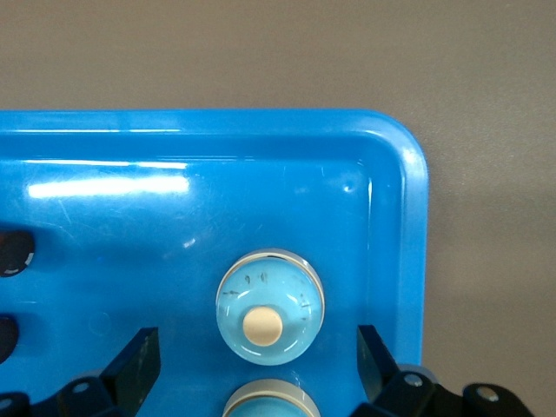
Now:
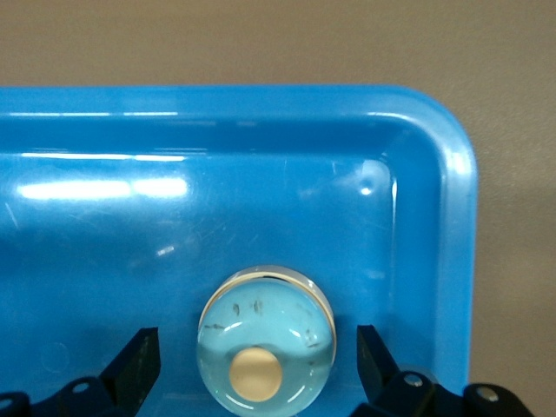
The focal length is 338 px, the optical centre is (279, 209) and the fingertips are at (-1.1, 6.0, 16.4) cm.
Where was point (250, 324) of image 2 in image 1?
[258, 290]
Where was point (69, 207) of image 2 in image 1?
[109, 203]
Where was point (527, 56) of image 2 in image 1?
[473, 83]
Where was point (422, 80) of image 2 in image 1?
[392, 101]
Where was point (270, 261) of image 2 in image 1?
[273, 244]
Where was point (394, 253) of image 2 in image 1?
[370, 237]
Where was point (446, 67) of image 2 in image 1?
[411, 90]
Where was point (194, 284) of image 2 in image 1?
[213, 263]
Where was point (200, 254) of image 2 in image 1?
[216, 239]
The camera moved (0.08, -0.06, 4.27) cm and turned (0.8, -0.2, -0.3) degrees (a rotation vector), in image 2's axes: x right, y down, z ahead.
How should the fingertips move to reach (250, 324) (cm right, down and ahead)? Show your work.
Same point in image 1: (258, 290)
Lens distortion: small
With the camera's turn undone = (258, 290) rotated by (-0.8, 0.2, 0.3) degrees = (259, 295)
Shift in y = 295 − 324 = -29 px
Pixels from centre = 295 − 209 = 86 px
Depth = (focal length × move down − pixels from centre × move ahead) / shift = (338 × (-0.06) − 86 × 4.27) / (-29) = (-20.28 − 367.22) / (-29) = -387.5 / (-29) = 13.4 cm
Right of the camera = (x − centre x) × depth / focal length = (250 − 279) × 13.4 / 338 = -1.1 cm
Down from the camera = (y − centre y) × depth / focal length = (324 − 209) × 13.4 / 338 = 4.6 cm
Offset = (right, down, depth) − fingertips = (-1.1, 4.6, 13.4) − (-1.1, 6.0, 16.4) = (0.0, -1.4, -3.0) cm
Would the fingertips close on that exact spot? maybe
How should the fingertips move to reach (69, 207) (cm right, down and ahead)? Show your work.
Same point in image 1: (109, 203)
Lens distortion: small
With the camera's turn undone = (109, 203) rotated by (-0.8, 0.2, 0.3) degrees = (111, 207)
Shift in x = 111 − 69 = 42 px
Pixels from centre = 111 − 279 = -168 px
Depth = (focal length × move right − pixels from centre × move ahead) / shift = (338 × 0.08 − (-168) × 4.27) / 42 = (27.04 − (-717.36)) / 42 = 744.4 / 42 = 17.7 cm
Right of the camera ≈ -11.2 cm
Down from the camera ≈ -0.1 cm
Offset = (right, down, depth) − fingertips = (-11.2, -0.1, 17.7) − (-1.1, 6.0, 16.4) = (-10.1, -6.1, 1.3) cm
Would the fingertips close on that exact spot? no
